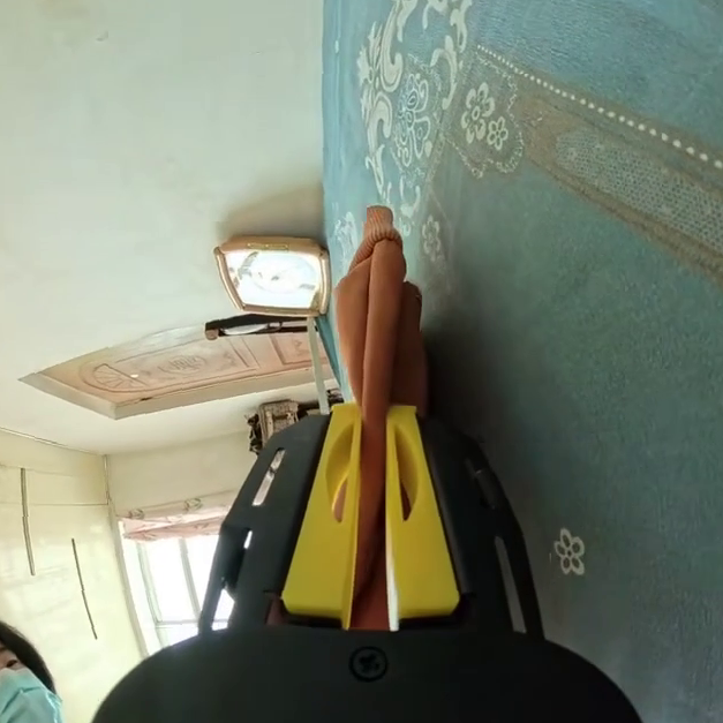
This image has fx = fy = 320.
<question>What distance separates the spot at x=394, y=135 from the spot at x=221, y=382?
[1] 8.7 feet
[2] 15.6 feet</question>
<answer>1</answer>
<question>The spot at x=235, y=292 or the spot at x=564, y=344, farther from camera?
[1] the spot at x=564, y=344
[2] the spot at x=235, y=292</question>
<answer>2</answer>
<question>how far the spot at x=556, y=295 from the spot at x=123, y=420
[1] 11.4 feet
[2] 8.0 feet
[3] 16.0 feet</question>
<answer>1</answer>
<question>For the spot at x=556, y=295 and the spot at x=221, y=382, which is farther from the camera?
[1] the spot at x=221, y=382
[2] the spot at x=556, y=295</question>
<answer>1</answer>
<question>Does the spot at x=394, y=135 sit beyond the 0.6 feet mark from the camera?
[1] No
[2] Yes</question>
<answer>2</answer>
<question>Please tell me the depth of the spot at x=123, y=420 as seen from the camera.
[1] 15.3 feet
[2] 27.4 feet
[3] 8.5 feet</question>
<answer>3</answer>
